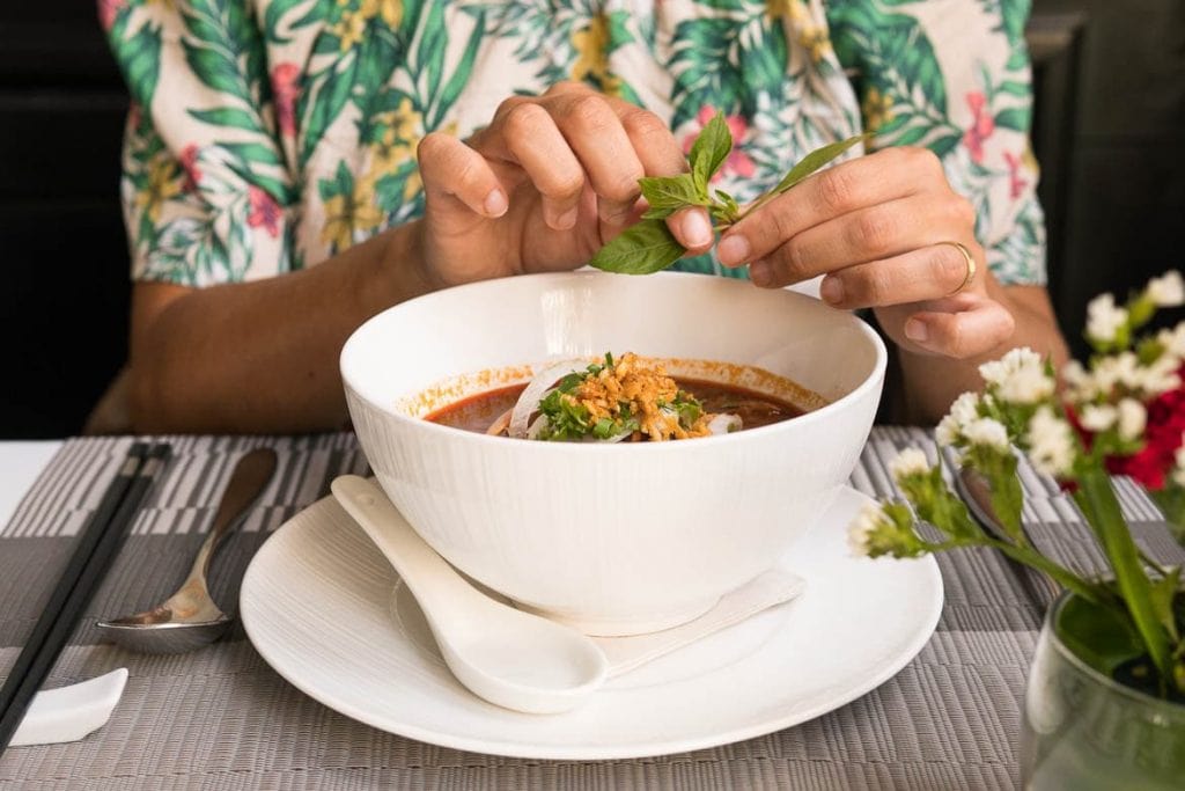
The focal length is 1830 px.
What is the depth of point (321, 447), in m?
0.833
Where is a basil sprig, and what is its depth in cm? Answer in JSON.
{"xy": [693, 191], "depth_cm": 70.3}
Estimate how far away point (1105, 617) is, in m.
0.504
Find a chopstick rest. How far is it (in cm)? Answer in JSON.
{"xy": [70, 710], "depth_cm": 60.1}
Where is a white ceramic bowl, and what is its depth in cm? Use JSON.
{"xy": [606, 495], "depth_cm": 57.6}
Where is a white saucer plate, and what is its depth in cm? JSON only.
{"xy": [639, 707], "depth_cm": 59.0}
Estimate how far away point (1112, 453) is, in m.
0.469
